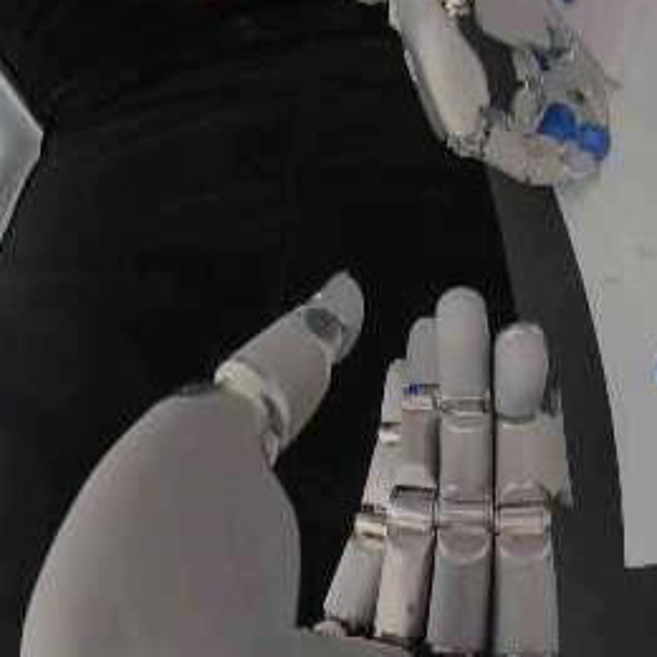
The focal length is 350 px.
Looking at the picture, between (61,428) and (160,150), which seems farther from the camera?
(160,150)

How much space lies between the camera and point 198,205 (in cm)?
99.0

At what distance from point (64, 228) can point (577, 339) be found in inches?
63.01

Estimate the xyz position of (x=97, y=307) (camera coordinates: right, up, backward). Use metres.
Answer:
(-0.702, 0.088, -0.929)

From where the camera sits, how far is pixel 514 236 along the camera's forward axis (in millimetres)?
429

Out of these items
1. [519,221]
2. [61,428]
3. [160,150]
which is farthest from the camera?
[160,150]

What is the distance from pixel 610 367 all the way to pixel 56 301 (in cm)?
139.6

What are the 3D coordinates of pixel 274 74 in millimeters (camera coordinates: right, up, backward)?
(-188, 782, -1215)

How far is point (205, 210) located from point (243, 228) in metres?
0.161

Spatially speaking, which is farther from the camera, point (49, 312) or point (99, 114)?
point (99, 114)

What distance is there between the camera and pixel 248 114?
1128 mm

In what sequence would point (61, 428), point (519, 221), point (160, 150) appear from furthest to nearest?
1. point (160, 150)
2. point (61, 428)
3. point (519, 221)

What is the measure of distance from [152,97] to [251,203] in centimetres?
94.1

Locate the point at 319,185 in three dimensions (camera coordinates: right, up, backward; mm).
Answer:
(-20, 306, -913)

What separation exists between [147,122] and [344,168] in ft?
3.105

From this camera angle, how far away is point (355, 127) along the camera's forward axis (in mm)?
997

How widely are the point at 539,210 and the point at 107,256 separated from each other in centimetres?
116.2

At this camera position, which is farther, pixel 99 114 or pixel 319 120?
pixel 99 114

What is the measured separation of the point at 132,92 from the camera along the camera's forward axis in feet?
4.858

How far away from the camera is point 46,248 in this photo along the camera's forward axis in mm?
1145

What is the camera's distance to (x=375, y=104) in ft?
3.407

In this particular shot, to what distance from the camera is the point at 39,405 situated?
0.832 m

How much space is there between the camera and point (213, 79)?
1.299 metres
